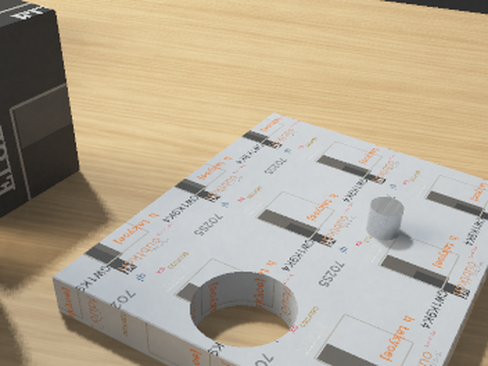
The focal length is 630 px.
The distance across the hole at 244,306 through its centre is 43 mm.
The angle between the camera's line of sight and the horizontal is 33°.
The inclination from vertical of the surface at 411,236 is 90°.
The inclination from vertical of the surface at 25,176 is 0°.
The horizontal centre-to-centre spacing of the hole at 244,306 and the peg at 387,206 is 85 mm.
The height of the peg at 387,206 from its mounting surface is 14 mm.
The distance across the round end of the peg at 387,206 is 16 mm.
